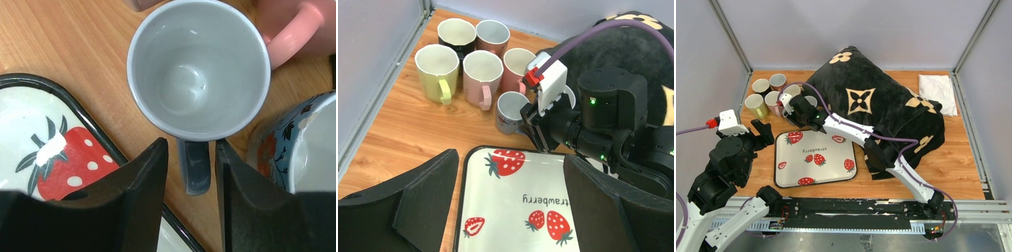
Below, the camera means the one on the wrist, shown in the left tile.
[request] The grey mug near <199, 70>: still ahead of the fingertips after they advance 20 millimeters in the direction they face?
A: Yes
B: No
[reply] A
